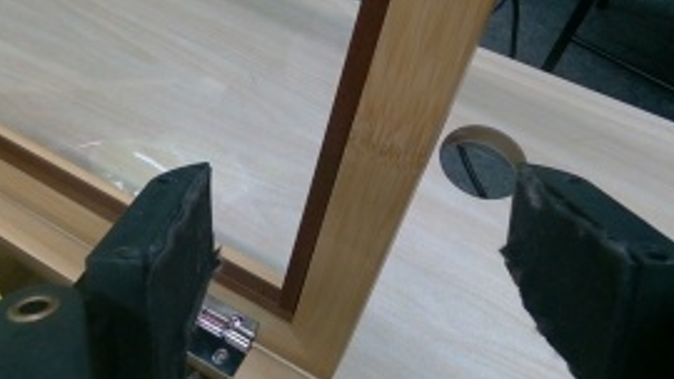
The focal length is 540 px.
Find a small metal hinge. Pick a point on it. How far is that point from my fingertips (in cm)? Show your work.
Where the fingertips would meet: at (356, 195), depth ~ 11.2 cm
Small metal hinge: at (223, 332), depth ~ 17.8 cm
Ahead = object depth - fingertip depth = 17.8 - 11.2 = 6.6 cm
Right of the fingertips ~ -3.8 cm
Down from the fingertips ~ 4.9 cm
Distance = sqrt(ahead**2 + right**2 + down**2) = sqrt(6.6**2 + (-3.8)**2 + 4.9**2) = 9.1 cm
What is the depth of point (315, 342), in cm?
16.5
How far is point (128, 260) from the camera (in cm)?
6.8
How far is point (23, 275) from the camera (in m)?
0.214
